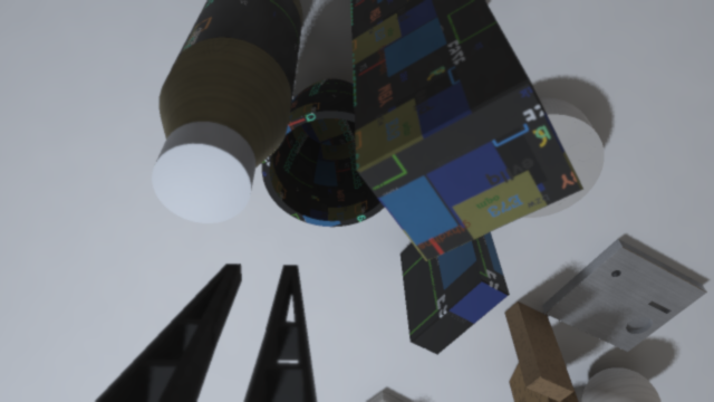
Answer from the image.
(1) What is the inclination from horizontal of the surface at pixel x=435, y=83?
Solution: 90 deg
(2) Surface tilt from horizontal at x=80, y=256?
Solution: 0 deg
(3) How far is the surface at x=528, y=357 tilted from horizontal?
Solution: 89 deg
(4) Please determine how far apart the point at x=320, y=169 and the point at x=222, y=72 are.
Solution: 14 centimeters
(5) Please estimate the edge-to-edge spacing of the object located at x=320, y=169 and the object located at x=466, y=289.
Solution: 6 centimeters
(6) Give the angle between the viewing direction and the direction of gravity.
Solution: 37 deg
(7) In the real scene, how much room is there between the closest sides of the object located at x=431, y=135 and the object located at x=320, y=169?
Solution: 1 centimeter
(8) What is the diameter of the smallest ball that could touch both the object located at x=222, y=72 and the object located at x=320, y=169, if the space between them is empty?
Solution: 1 centimeter
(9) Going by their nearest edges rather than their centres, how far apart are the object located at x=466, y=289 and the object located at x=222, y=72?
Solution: 14 centimeters
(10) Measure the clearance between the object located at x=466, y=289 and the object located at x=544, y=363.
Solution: 8 centimeters
